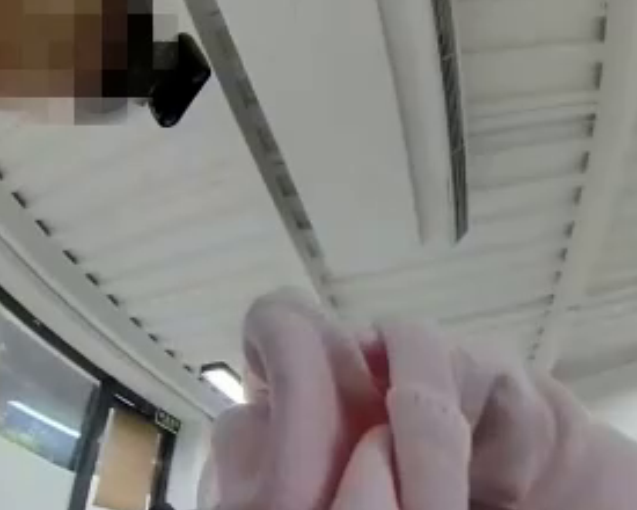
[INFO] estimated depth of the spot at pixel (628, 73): 116 centimeters
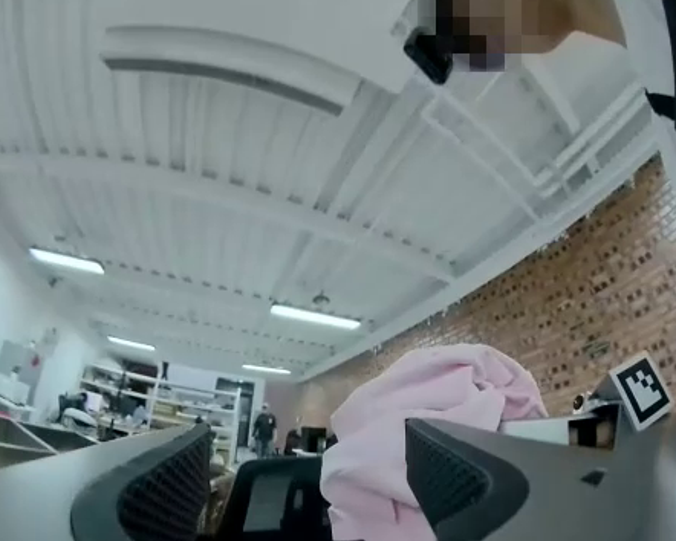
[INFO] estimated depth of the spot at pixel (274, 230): 225 centimeters
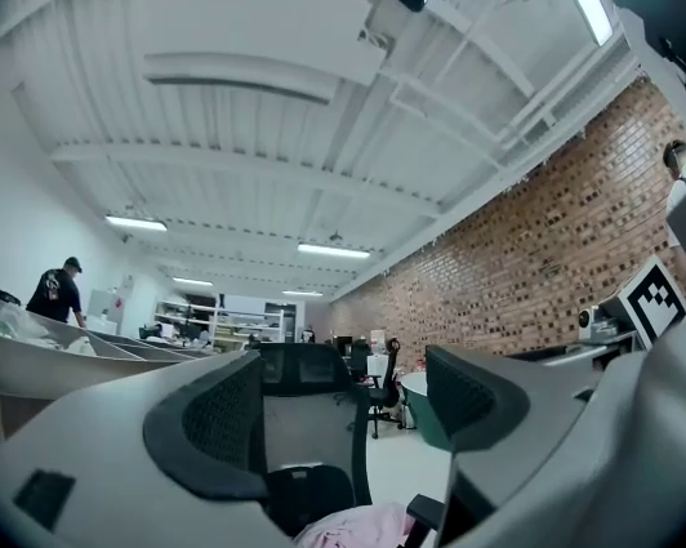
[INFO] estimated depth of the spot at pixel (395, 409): 237 centimeters
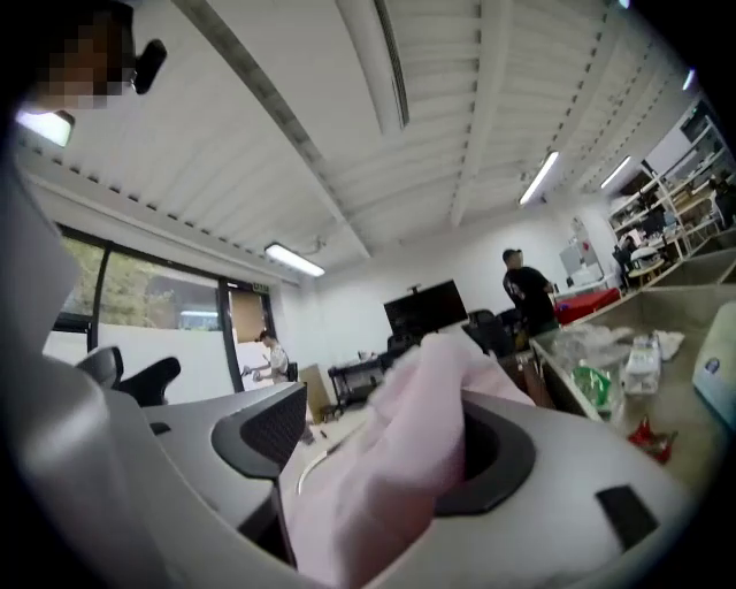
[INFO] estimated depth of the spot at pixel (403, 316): 285 centimeters
